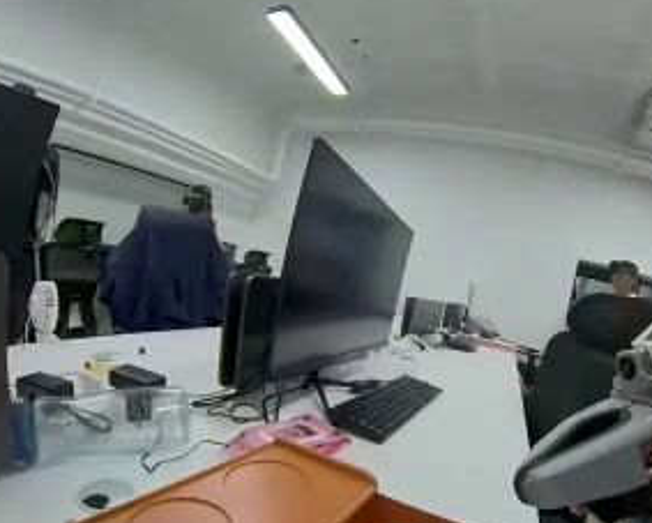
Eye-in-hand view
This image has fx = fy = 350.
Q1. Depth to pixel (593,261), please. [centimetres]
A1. 289.1 cm

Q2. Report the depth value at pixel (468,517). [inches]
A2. 13.3 in

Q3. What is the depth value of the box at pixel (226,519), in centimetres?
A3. 24.3 cm

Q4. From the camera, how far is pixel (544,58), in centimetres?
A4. 273.4 cm

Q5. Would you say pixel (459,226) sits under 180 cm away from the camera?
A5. Nope

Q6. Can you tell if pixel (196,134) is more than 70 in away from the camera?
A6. Yep

